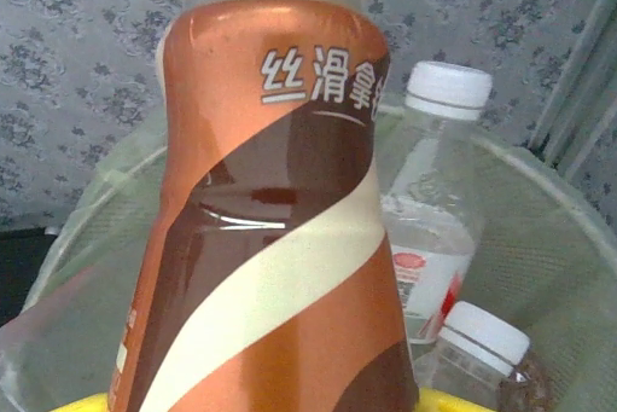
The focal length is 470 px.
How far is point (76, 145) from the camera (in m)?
0.486
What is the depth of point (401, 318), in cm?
7.4
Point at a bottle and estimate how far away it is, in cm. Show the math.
Pixel: (434, 220)
Endpoints: (420, 354), (438, 63)
Size in pixels = sqrt((438 - 420)^2 + (354 - 63)^2) = 292 px
Real size: about 12.8 cm
Depth = focal length * real size / size in pixels = 470 * 12.8 / 292 = 20.6 cm
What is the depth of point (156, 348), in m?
0.067
